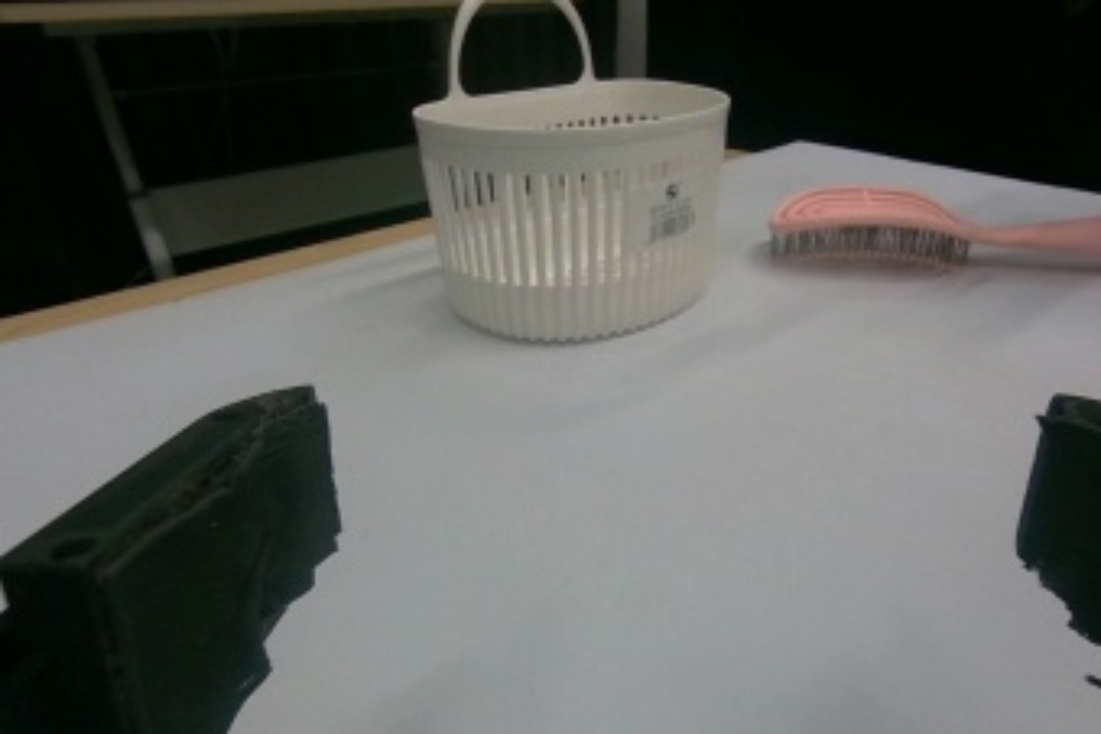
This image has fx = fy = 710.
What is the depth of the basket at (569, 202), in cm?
33.6
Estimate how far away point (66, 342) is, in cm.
35.2
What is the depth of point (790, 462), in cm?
26.0
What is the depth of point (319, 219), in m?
1.791
